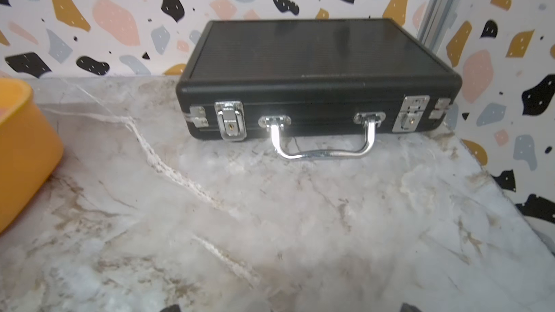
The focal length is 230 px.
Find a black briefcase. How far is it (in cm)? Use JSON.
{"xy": [274, 78], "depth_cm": 22.9}
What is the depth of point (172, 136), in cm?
27.3
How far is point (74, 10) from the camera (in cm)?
33.7
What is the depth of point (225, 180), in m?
0.232
